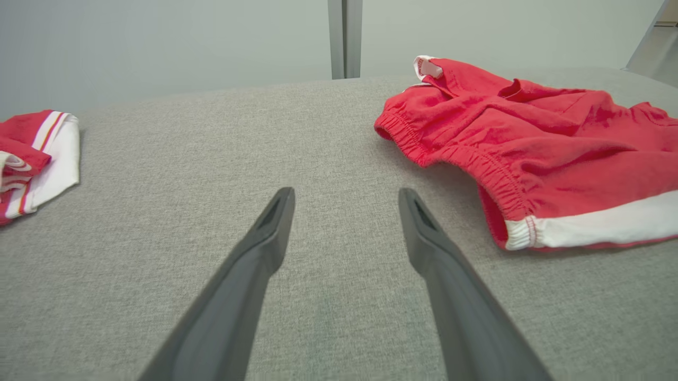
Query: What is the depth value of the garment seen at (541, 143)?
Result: 16.1 cm
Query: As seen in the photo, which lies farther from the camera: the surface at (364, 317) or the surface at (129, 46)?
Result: The surface at (129, 46)
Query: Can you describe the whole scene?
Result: Two dark gripper fingers reach over a grey, fabric-like surface. A crumpled red garment with a white stripe and gathered edges lies on the right, and part of another red and white cloth item shows at the left edge. Behind the surface are pale panels with a grey vertical post between them.
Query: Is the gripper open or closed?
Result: It is open.
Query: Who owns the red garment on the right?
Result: The photo can't tell me who owns it.
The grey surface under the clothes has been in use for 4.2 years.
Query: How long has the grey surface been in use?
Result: 4.2 years
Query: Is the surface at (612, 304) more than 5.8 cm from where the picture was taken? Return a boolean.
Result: True
